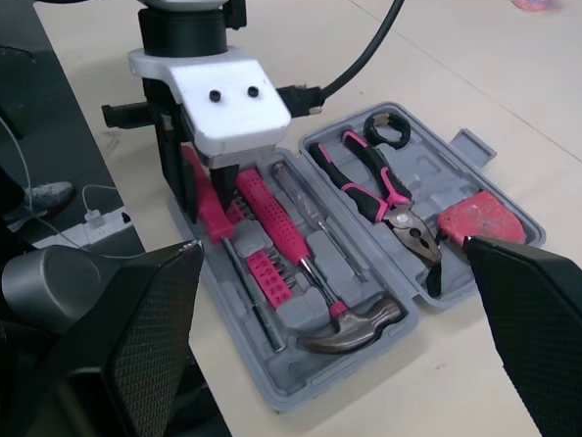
[INFO] distance from camera to the black tape roll at (385, 130): 390 mm
[INFO] the pink-handled driver at (270, 218) to the hammer at (349, 324) dist: 107 mm
[INFO] lens-to-pink-handled driver at (270, 218) distance: 319 mm
[INFO] the hammer at (349, 324) depth (from camera): 268 mm
[INFO] measured depth of the surface at (37, 293): 373 mm
[INFO] the surface at (234, 109) camera range: 182 mm
[INFO] camera depth of the surface at (160, 351): 73 mm
[INFO] depth to the surface at (358, 142): 370 mm
